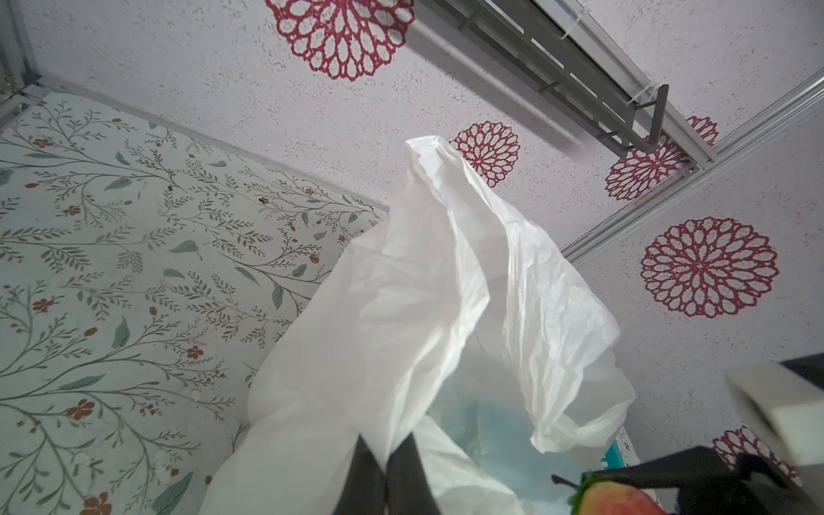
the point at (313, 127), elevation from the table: 8 cm.
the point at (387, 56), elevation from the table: 24 cm.
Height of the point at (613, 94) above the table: 37 cm.
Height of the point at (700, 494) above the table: 27 cm.
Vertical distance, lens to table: 37 cm.
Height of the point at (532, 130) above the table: 26 cm.
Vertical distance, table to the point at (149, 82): 4 cm.
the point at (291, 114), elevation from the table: 9 cm.
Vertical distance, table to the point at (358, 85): 18 cm.
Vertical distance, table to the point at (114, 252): 0 cm.
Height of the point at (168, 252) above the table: 0 cm.
